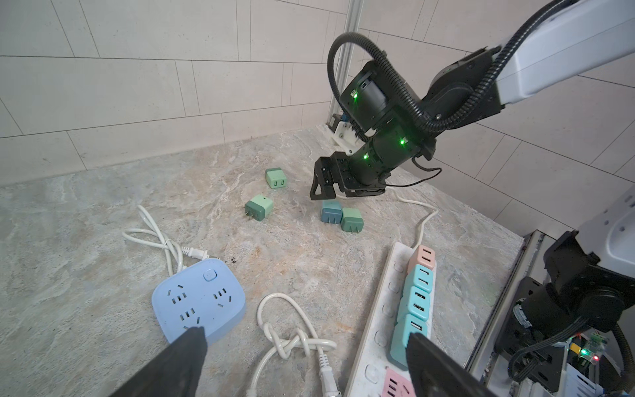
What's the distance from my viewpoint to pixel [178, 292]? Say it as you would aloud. twenty-nine centimetres
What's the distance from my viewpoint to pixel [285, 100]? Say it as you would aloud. seventy-six centimetres
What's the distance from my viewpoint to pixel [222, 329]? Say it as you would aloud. twenty-eight centimetres
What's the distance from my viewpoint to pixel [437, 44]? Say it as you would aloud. sixty-one centimetres
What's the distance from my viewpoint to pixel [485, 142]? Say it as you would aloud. fifty-nine centimetres
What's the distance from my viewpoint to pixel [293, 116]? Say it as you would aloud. eighty-two centimetres
